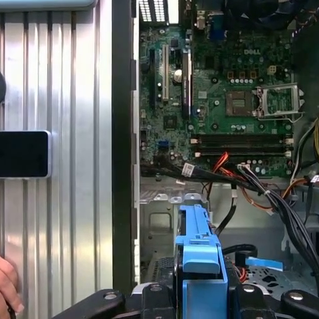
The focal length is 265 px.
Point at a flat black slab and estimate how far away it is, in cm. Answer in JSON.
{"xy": [8, 155], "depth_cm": 42.8}
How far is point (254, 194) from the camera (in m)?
0.437
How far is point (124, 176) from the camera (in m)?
0.264
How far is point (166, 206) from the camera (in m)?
0.436
